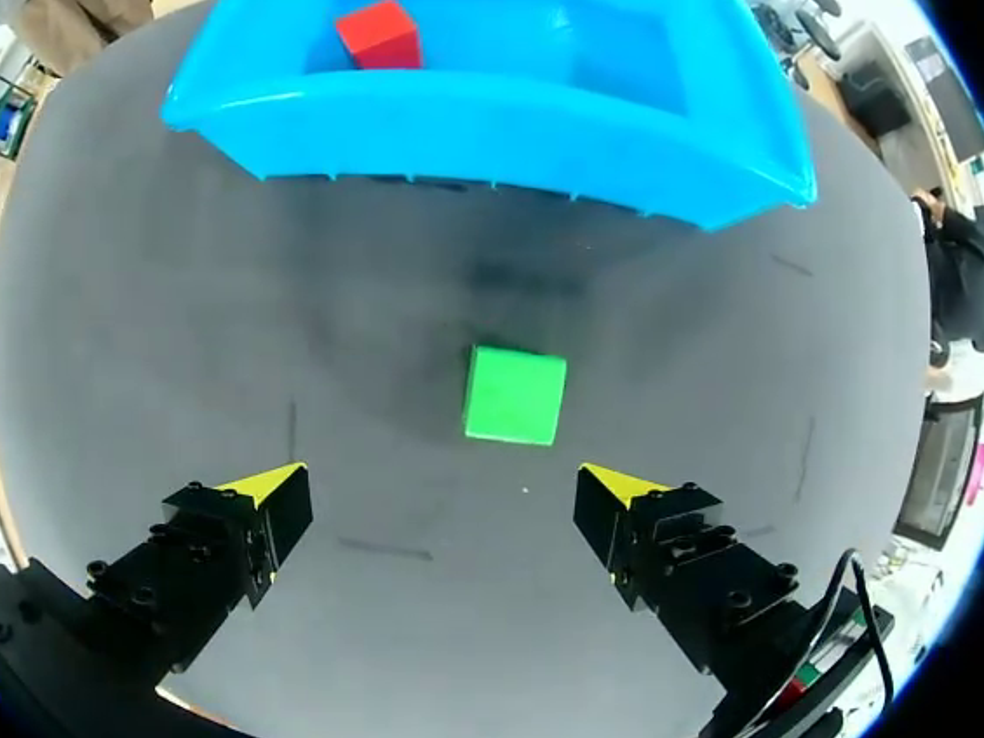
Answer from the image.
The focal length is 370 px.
Prompt: Scrolling through this picture from its lower end, which of the green cube at (516, 389) or the red cube at (380, 32) do you come across first?
[A] the green cube
[B] the red cube
Response: A

Prompt: Suppose a haze effect is added that grows stronger toward the top of the picture; which of the red cube at (380, 32) or the green cube at (516, 389) looks hazier?
[A] the red cube
[B] the green cube
Response: A

